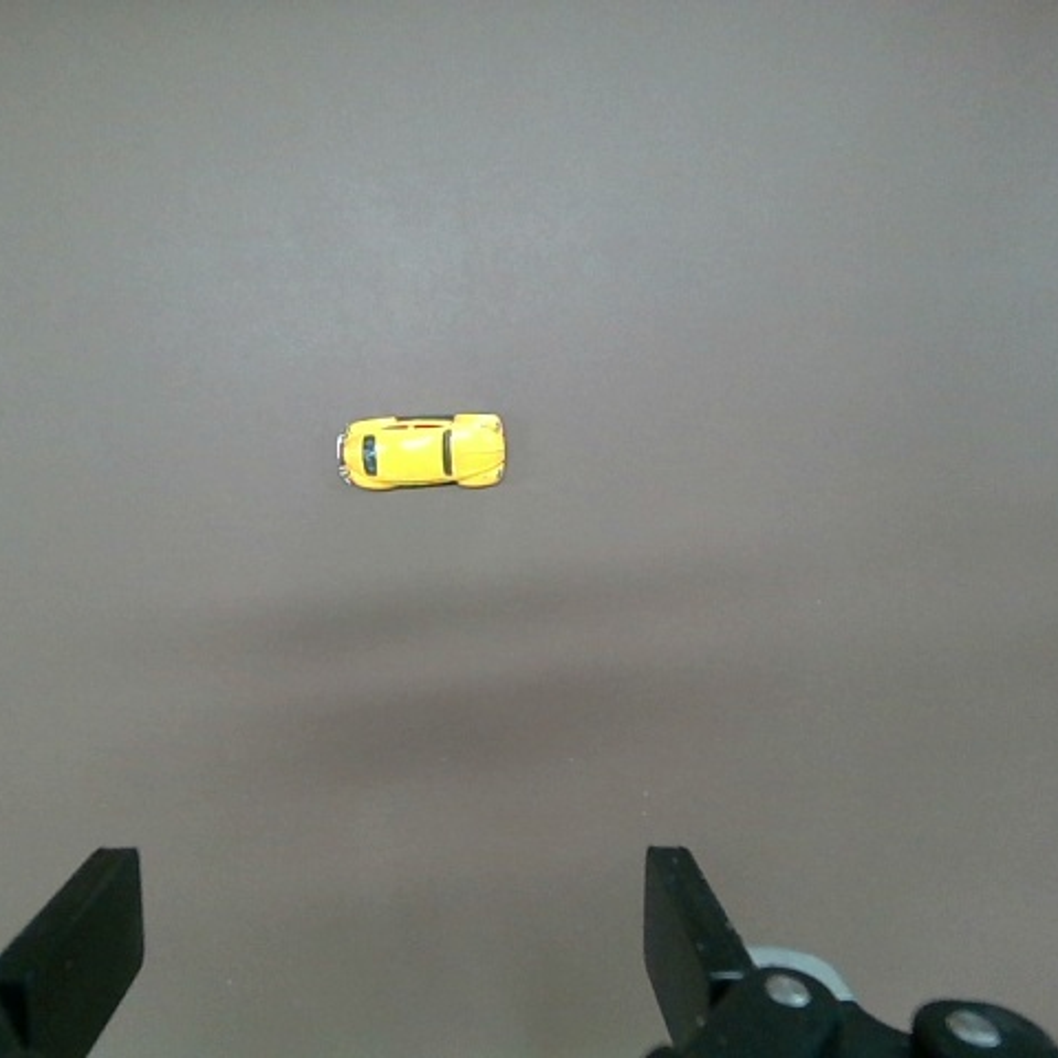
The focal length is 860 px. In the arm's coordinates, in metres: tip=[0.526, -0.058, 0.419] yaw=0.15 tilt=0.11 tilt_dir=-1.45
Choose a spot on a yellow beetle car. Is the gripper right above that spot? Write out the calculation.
Yellow beetle car: at (395, 450)
Going straight down, the gripper lands at: (436, 509)
Gap right in the image ≈ -0.024 m
Gap up in the image ≈ 0.043 m
Image right, in the arm's axes = (cos(yaw), sin(yaw)) = (cos(0.15), sin(0.15)) = (0.989, 0.149)
Image up, in the arm's axes = (-sin(yaw), cos(yaw)) = (-0.149, 0.989)
Move = gap right × image right + gap up × image up = -0.024 × (0.989, 0.149) + 0.043 × (-0.149, 0.989) = (-0.030, 0.039) m
Target = tip + move = (0.526, -0.058) + (-0.030, 0.039) = (0.496, -0.019) m
Distance to move = √((-0.030)² + 0.039²) = 0.049 m
Lined up (within 0.02 m)? 0.049 ≥ 0.02, so no
